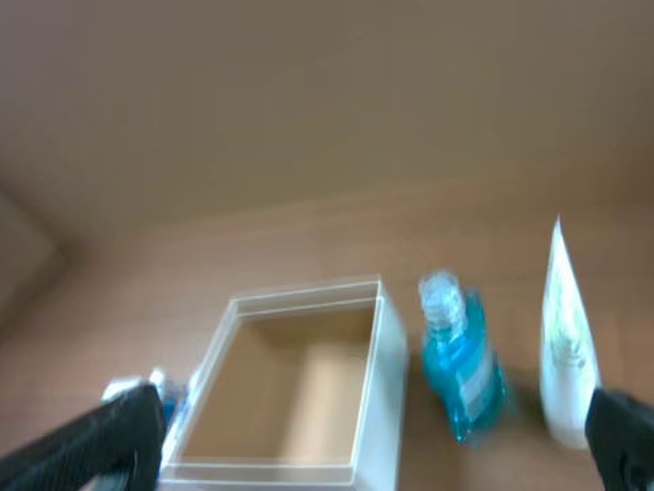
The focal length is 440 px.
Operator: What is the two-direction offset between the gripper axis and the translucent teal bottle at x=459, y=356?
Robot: 5.6 cm to the right / 15.7 cm down
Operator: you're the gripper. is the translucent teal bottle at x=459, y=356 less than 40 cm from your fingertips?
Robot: yes
